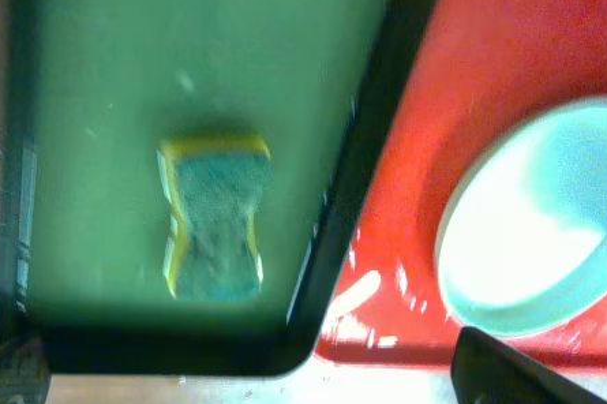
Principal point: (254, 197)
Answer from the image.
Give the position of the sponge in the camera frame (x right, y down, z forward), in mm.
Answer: (-20, -15, 231)
